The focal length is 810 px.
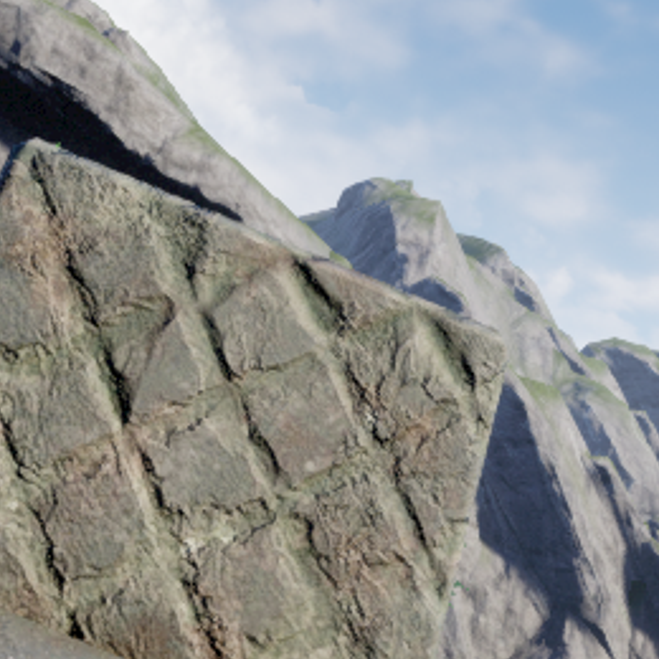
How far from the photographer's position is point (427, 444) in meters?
2.12

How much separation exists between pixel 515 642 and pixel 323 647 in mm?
95102

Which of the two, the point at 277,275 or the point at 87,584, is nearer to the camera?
the point at 87,584

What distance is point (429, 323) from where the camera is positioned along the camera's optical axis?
2148 millimetres

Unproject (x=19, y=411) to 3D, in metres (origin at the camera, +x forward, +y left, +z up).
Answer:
(1.83, 0.71, -0.18)

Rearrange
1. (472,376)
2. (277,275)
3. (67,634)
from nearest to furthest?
(67,634) → (277,275) → (472,376)

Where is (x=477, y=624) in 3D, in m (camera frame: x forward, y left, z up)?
(90.56, -12.99, -26.83)

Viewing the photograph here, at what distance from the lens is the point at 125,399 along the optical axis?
1909 millimetres

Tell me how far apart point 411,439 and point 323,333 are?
0.32 m

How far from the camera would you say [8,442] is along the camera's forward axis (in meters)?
1.82

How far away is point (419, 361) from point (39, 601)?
103cm

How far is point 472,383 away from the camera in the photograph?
7.11ft

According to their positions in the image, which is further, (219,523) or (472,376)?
(472,376)

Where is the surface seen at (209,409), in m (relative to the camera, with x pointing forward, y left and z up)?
(1.97, 0.29, -0.17)

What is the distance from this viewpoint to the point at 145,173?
76.3 meters

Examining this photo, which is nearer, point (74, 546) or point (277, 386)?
point (74, 546)

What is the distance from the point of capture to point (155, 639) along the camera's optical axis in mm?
1898

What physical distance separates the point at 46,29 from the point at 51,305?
251ft

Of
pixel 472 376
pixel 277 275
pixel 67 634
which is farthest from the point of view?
pixel 472 376

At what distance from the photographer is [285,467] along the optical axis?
6.60 ft

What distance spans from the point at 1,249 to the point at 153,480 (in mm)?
636

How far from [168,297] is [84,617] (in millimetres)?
700

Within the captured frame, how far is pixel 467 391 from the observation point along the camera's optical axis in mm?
2163
